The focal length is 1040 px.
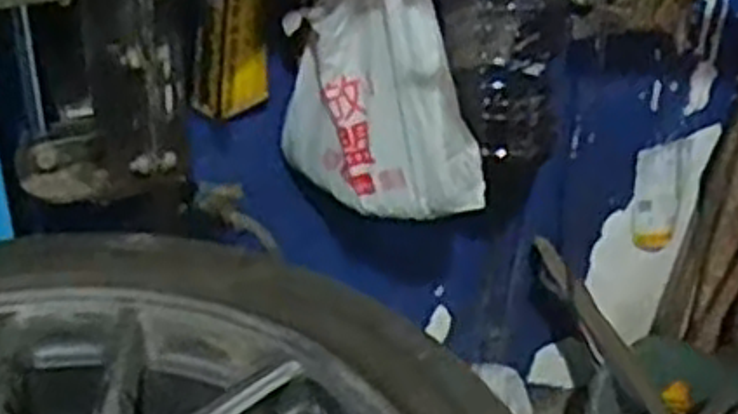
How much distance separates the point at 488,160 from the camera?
1.25 metres

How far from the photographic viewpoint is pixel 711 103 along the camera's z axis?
1588mm

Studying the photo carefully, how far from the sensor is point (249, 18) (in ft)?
3.94

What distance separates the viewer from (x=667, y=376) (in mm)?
1717

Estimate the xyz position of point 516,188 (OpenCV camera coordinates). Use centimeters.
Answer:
(21.1, -2.6, 149.0)

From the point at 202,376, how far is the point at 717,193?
3.921 feet

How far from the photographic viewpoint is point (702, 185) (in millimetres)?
1695

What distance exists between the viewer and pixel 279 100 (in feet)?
4.24

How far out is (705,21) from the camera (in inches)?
59.23

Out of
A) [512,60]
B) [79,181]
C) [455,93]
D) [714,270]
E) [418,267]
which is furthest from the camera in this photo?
[714,270]

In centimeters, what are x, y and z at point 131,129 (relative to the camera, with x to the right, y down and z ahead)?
(-23.8, -7.8, 105.2)

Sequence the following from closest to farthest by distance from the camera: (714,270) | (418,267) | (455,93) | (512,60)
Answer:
(455,93) → (512,60) → (418,267) → (714,270)

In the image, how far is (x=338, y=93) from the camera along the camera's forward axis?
3.942ft

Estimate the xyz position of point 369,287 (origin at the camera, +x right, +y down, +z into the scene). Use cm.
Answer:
(0.1, 12.3, 158.1)

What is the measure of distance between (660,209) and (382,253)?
475 mm

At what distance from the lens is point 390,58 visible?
3.805ft

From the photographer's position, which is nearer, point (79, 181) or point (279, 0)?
point (79, 181)

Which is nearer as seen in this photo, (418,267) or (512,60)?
(512,60)

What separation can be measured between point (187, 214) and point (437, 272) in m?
0.49

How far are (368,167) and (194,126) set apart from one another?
8.35 inches

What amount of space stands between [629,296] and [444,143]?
2.256 feet

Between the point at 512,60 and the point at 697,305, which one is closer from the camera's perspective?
the point at 512,60

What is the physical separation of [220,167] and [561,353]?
83.9cm
